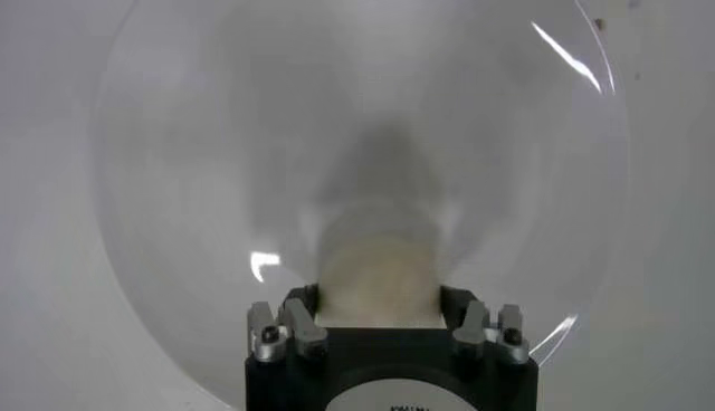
[request] What depth does the camera see the surface at (697, 268) at? Use cm. Leave out the unit.
[reply] 26.0
[request] What depth does the camera see the surface at (484, 76) at? Use cm. Leave out the unit.
[reply] 23.1
[request] What depth does the camera see the surface at (380, 36) at? Use cm. Leave out the unit.
[reply] 22.3
[request] What depth does the camera see the surface at (196, 18) at? Use cm. Leave out the unit.
[reply] 20.4
[request] What depth does the camera see the surface at (203, 311) at? Use cm. Leave out the unit.
[reply] 22.4
